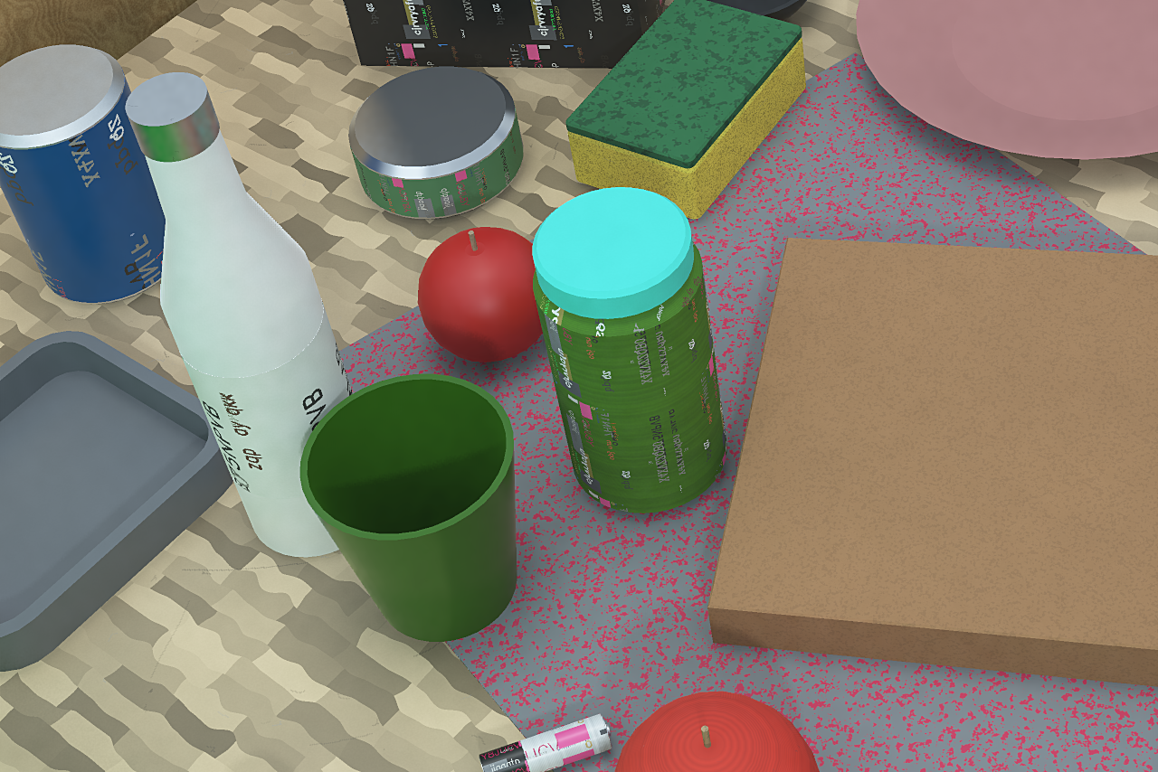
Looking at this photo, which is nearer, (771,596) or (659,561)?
(771,596)

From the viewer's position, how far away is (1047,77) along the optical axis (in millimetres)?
1017

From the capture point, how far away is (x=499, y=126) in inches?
39.50

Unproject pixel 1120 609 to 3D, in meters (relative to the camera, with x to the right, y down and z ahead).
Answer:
(0.205, 0.085, 0.770)

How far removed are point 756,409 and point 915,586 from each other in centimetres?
11.4

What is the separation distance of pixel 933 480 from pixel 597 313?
0.16 m

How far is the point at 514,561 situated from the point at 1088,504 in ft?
0.76

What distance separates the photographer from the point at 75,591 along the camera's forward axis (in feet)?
2.82

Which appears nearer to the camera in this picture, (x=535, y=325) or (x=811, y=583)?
(x=811, y=583)

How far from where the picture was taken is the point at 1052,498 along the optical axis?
0.81m

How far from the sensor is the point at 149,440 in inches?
36.86

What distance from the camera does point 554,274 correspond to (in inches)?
30.71

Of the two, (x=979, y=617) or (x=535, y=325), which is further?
(x=535, y=325)

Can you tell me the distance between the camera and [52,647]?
864mm

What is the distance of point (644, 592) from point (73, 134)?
0.34 metres

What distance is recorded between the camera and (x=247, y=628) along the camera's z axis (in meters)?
0.86

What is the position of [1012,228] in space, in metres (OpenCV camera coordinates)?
(0.203, -0.074, 0.952)
